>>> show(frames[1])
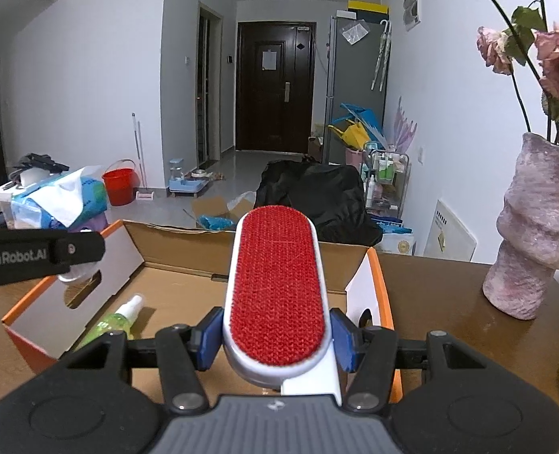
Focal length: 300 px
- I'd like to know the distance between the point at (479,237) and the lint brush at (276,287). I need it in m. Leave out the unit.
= 1.00
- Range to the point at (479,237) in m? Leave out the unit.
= 0.86
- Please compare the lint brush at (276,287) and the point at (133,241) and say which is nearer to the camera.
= lint brush at (276,287)
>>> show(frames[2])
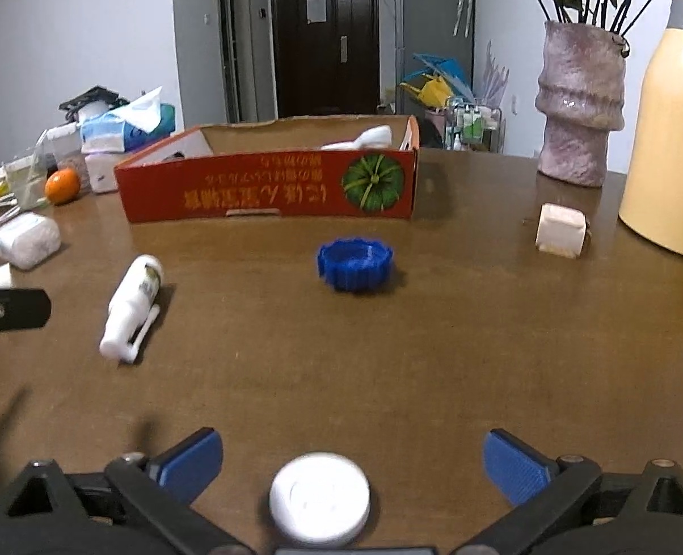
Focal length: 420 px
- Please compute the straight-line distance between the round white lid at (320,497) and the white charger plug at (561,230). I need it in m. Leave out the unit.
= 0.30
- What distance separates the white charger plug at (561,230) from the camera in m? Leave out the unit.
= 0.33
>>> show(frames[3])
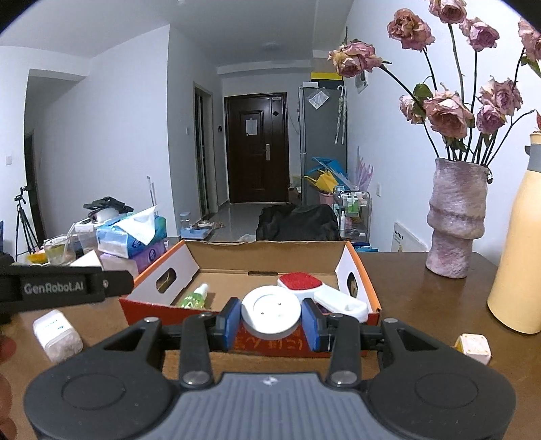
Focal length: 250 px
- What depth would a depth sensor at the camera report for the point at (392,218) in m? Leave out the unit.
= 1.47
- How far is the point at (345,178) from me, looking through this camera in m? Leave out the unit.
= 2.16
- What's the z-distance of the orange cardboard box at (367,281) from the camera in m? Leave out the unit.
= 0.31
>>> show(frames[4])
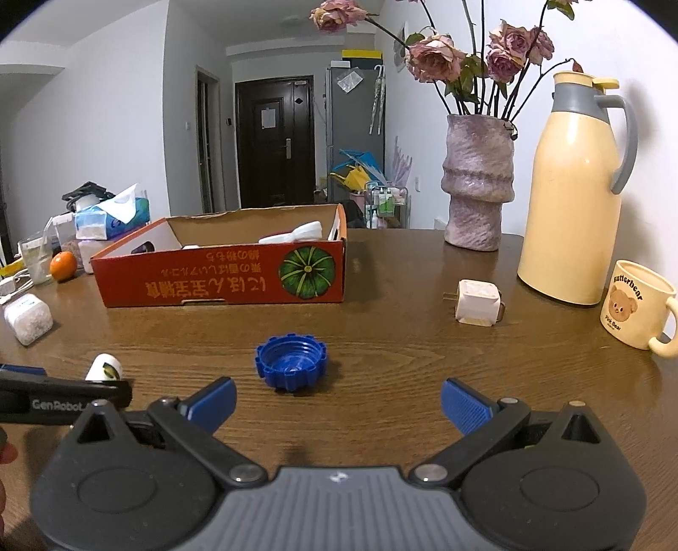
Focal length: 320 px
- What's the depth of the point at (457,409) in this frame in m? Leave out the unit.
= 0.12
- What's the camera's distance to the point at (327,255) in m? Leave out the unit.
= 0.32
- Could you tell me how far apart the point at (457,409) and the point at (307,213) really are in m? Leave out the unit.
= 0.46
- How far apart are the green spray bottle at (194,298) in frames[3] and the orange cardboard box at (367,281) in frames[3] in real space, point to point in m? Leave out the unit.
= 0.25
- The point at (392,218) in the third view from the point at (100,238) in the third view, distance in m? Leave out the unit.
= 1.53
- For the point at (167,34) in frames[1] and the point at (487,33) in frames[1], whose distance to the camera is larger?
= point at (167,34) in frames[1]
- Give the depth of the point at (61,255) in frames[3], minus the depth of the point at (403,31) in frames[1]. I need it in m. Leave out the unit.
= -1.36
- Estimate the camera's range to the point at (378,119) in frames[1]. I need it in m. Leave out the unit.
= 2.58
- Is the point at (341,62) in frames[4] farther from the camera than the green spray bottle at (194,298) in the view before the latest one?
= Yes.
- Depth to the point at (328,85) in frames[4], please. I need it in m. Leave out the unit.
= 2.44
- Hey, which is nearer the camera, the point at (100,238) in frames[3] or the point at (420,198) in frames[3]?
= point at (100,238) in frames[3]
